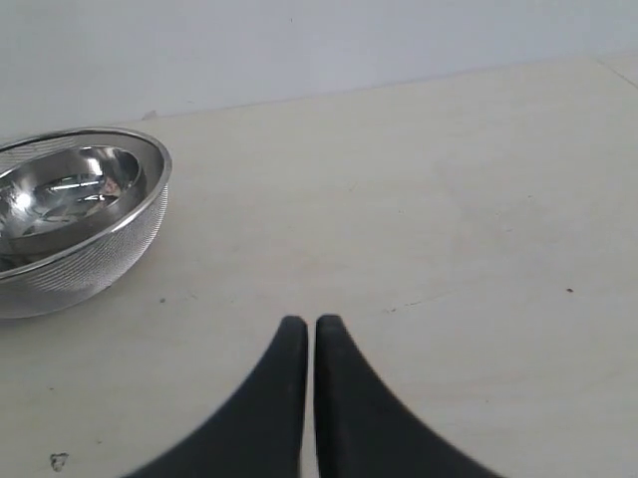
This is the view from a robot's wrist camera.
From the viewpoint of this photo, the surface at (609, 170) is 44.7 centimeters away.
Measured point to point, the surface at (609, 170) and the surface at (186, 192) are 40.2 centimeters apart.
From where the picture was taken, the surface at (186, 192) is about 50.7 centimeters away.
The surface at (455, 17) has a depth from the camera of 61.5 centimeters.
The surface at (241, 437) has a depth from the camera of 6.7 centimeters.
The estimated depth of the surface at (185, 285) from the camera is 39.0 centimeters.
Looking through the camera, the surface at (469, 373) is about 29.4 centimeters away.
From the look of it, the surface at (600, 195) is 41.9 centimeters from the camera.
